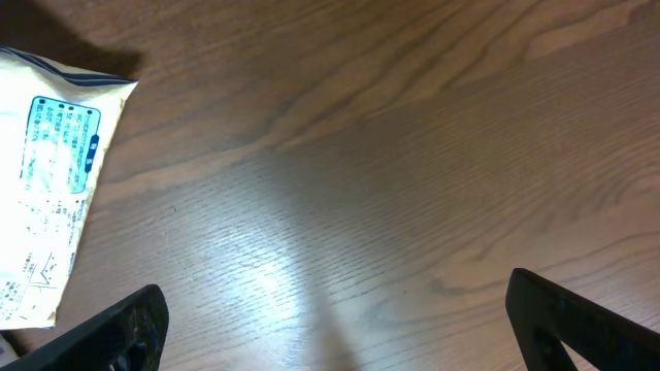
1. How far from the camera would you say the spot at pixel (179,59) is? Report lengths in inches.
About 9.2 inches
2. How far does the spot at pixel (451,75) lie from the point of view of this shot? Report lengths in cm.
About 27.4 centimetres
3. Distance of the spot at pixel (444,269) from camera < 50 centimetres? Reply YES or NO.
YES
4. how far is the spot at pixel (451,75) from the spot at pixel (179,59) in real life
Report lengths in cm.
About 20.9 centimetres
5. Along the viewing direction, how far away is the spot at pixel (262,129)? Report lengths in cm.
About 26.0 centimetres
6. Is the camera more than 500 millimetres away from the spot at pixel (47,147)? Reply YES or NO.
NO
